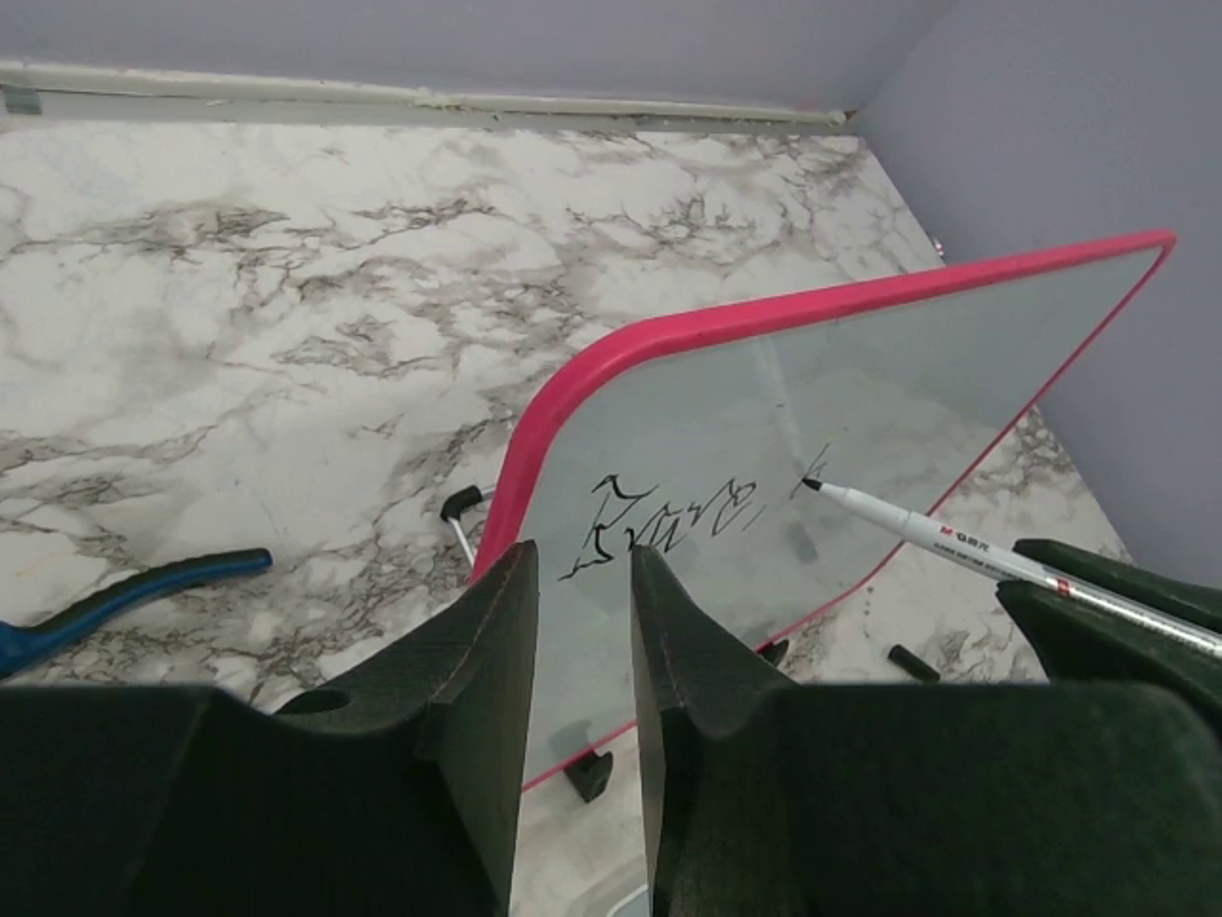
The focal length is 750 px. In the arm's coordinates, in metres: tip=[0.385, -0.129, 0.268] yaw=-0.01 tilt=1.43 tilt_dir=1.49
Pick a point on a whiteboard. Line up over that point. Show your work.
Whiteboard: pixel (676, 438)
Where the gripper would land: (355, 760)
Gap right in the image ≈ 0.023 m
Gap up in the image ≈ 0.034 m
Image right, in the arm's axes = (cos(yaw), sin(yaw)) = (cos(-0.01), sin(-0.01)) = (1.000, -0.010)
Image up, in the arm's axes = (-sin(yaw), cos(yaw)) = (0.010, 1.000)
Move = gap right * image right + gap up * image up = 0.023 * (1.000, -0.010) + 0.034 * (0.010, 1.000) = (0.023, 0.034) m
Goal = tip + move = (0.385, -0.129) + (0.023, 0.034) = (0.408, -0.095) m
Length of the move = sqrt(0.023^2 + 0.034^2) = 0.041 m
Lined up before moving (within 0.02 m)? 0.041 >= 0.02, so no
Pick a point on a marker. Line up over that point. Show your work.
Marker: pixel (919, 530)
Where the gripper would land: (355, 760)
Gap right in the image ≈ 0.129 m
Gap up in the image ≈ 0.045 m
Image right, in the arm's axes = (cos(yaw), sin(yaw)) = (cos(-0.01), sin(-0.01)) = (1.000, -0.010)
Image up, in the arm's axes = (-sin(yaw), cos(yaw)) = (0.010, 1.000)
Move = gap right * image right + gap up * image up = 0.129 * (1.000, -0.010) + 0.045 * (0.010, 1.000) = (0.129, 0.044) m
Goal = tip + move = (0.385, -0.129) + (0.129, 0.044) = (0.514, -0.085) m
Length of the move = sqrt(0.129^2 + 0.044^2) = 0.136 m
Lined up before moving (within 0.02 m)? 0.136 >= 0.02, so no
